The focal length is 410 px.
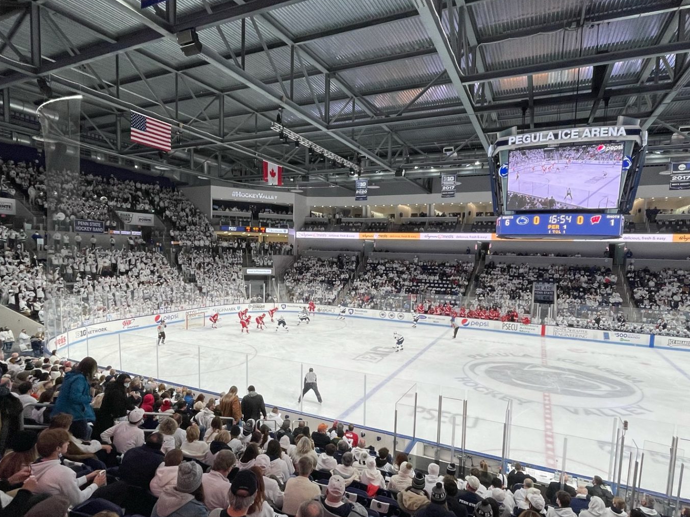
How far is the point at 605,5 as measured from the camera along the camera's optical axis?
9.74 m

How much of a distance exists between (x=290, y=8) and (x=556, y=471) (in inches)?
482

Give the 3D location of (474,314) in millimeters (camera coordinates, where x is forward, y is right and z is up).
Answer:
(27344, 8729, -3854)

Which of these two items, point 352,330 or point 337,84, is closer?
point 337,84

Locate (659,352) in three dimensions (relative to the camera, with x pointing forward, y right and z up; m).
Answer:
(20.91, 16.48, -4.96)

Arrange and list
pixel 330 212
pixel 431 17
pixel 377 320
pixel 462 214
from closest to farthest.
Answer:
1. pixel 431 17
2. pixel 377 320
3. pixel 462 214
4. pixel 330 212

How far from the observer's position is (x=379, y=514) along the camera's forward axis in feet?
15.1

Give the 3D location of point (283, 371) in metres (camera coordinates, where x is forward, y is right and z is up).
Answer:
(14.26, -2.13, -4.01)

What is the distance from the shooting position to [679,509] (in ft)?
21.7

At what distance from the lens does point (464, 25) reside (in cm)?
1016

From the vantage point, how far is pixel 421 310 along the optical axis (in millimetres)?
29045

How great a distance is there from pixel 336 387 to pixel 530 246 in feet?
87.1

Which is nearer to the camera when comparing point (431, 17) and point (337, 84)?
point (431, 17)

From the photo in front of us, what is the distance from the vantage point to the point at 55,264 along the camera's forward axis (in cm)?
1356

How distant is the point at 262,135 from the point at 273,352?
31.9ft

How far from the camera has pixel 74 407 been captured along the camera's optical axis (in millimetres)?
5404

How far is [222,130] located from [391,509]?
15946 mm

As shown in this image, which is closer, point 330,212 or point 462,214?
point 462,214

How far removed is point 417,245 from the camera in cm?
3924

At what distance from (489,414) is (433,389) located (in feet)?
6.44

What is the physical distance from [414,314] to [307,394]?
17.3m

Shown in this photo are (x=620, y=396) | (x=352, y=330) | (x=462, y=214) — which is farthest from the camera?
(x=462, y=214)

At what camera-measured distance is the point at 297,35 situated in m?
12.2
